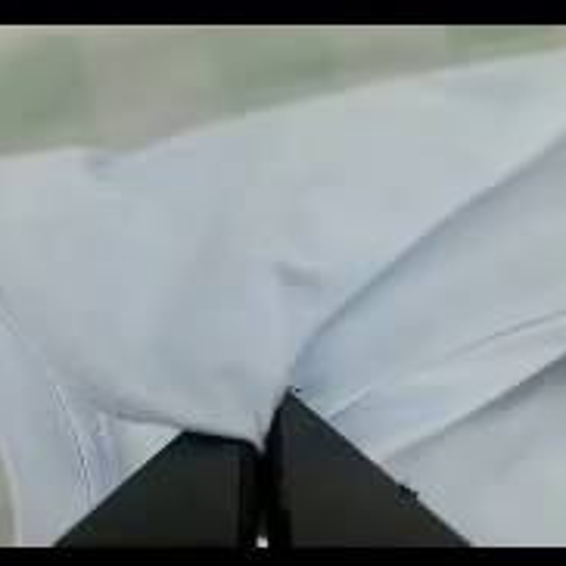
[request] How far is the surface at (185, 119) from where the picture was taken?
[reply] about 238 millimetres
[request] Next, the distance between the surface at (138, 107) and the surface at (185, 119).
[reply] about 15 millimetres
[request] Tell me how far it is between the surface at (38, 452) and the surface at (163, 138).
[reply] about 107 millimetres
[request] distance from camera to the surface at (290, 82)?
[reply] about 245 millimetres
[request] How far does the surface at (38, 452) lie from the point of view of this shot?
[reply] about 234 millimetres
[request] Give the depth of the surface at (138, 107) relative to the camera.
[reply] about 234 millimetres
[request] Quick one: depth of the surface at (163, 138)?
[reply] about 237 millimetres
[request] how far apart the surface at (300, 88) and the surface at (290, 82)
[reply] about 4 millimetres
